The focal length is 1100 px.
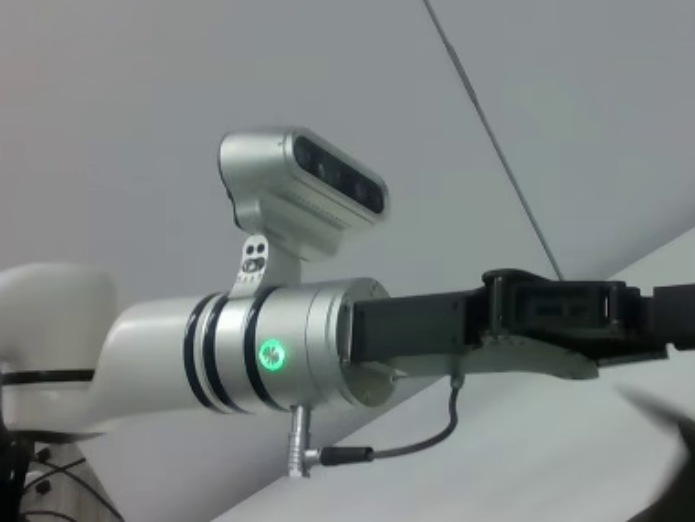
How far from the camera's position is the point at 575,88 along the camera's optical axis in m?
0.883

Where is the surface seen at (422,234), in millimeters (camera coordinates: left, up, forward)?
(-60, 21, 884)

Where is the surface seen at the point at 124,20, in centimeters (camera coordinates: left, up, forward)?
(16.2, 17.5, 81.1)

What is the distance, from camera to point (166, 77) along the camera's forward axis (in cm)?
82.4

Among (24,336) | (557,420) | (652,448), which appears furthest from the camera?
(557,420)

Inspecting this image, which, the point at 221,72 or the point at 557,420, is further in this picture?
the point at 221,72

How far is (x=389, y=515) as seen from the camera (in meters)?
0.717

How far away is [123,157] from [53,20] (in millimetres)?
108

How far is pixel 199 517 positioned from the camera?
882 millimetres

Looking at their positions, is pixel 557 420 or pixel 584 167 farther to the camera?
pixel 584 167

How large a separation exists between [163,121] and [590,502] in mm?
424

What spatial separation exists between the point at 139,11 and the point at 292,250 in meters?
0.363

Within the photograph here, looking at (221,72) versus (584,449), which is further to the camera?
(221,72)

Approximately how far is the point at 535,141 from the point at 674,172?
0.126m

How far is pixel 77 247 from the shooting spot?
83.7cm

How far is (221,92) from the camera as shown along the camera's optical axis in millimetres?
834

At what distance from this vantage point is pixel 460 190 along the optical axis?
34.78 inches

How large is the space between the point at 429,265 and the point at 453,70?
0.157m

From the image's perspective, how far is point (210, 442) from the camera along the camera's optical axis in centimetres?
88.3

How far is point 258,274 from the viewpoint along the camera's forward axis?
498 millimetres

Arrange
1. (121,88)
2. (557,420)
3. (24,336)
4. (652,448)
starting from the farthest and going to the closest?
(121,88) > (557,420) > (652,448) > (24,336)

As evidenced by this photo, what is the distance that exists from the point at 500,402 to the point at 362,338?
1.168ft

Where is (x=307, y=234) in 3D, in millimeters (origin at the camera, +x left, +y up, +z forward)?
(19, 13, 523)
